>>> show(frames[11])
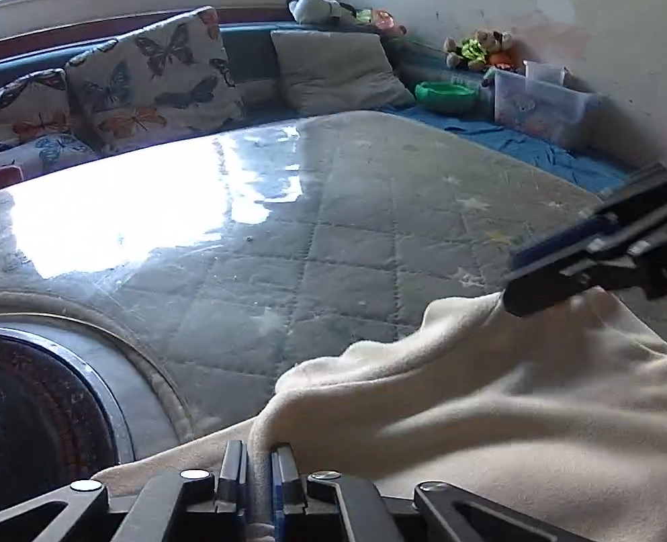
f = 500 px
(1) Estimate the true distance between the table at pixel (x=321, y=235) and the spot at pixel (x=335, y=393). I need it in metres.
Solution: Roughly 0.178 metres
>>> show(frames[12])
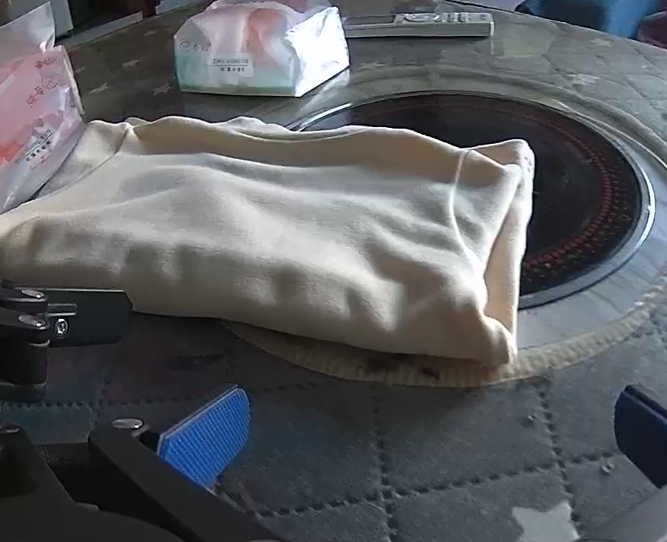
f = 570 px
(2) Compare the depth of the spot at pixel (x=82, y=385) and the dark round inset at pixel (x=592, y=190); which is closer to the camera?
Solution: The spot at pixel (x=82, y=385)
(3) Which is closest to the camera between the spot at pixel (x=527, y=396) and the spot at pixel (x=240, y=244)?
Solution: The spot at pixel (x=527, y=396)
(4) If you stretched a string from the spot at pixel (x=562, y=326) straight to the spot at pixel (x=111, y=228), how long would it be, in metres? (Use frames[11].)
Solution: Roughly 0.295 metres
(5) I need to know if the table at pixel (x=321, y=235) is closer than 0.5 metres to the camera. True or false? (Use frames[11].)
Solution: True
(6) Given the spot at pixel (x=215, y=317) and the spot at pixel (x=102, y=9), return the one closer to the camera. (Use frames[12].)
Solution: The spot at pixel (x=215, y=317)
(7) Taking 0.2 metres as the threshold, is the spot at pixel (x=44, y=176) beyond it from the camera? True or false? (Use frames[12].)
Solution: True
